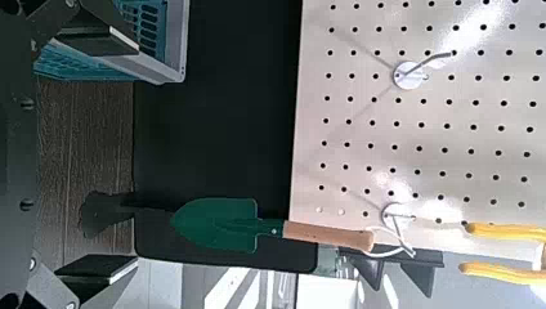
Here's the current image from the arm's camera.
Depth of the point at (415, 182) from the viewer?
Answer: 342mm
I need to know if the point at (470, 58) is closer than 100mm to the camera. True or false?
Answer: False
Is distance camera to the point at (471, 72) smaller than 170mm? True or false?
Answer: False
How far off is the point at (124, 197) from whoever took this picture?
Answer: 426mm
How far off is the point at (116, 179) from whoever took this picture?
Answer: 409mm
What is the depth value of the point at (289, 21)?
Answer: 381mm
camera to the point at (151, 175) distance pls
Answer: 435mm
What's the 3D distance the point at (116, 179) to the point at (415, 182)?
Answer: 412mm
